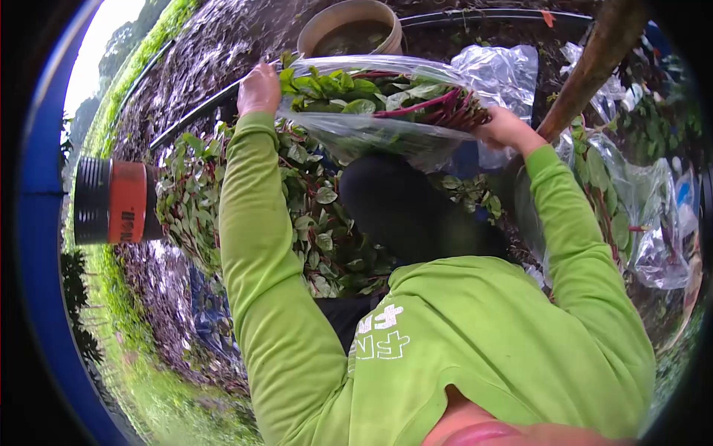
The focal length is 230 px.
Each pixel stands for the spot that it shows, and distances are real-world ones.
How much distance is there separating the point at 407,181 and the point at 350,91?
1.038ft

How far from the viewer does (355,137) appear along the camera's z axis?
1.294 ft

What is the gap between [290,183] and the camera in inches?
30.57

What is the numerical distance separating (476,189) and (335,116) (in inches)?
24.03

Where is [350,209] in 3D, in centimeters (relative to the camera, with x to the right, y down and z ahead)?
(-4.0, -2.2, 47.8)

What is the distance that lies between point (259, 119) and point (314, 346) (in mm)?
298

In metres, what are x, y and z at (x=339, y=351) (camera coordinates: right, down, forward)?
(-0.037, 0.162, 0.246)

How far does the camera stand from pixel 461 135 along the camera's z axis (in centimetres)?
38.9

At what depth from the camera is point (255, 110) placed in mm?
270

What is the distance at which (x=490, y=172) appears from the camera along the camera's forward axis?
2.411ft

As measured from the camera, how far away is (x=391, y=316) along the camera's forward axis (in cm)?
26.1

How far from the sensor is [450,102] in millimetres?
331

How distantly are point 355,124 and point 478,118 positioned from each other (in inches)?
8.68

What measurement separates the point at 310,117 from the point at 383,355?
37.9cm

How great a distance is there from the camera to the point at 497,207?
0.727 meters

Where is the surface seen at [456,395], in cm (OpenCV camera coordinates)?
(6.5, 13.2, 12.4)

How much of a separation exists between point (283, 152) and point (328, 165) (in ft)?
0.606

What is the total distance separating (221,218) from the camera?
0.770 feet
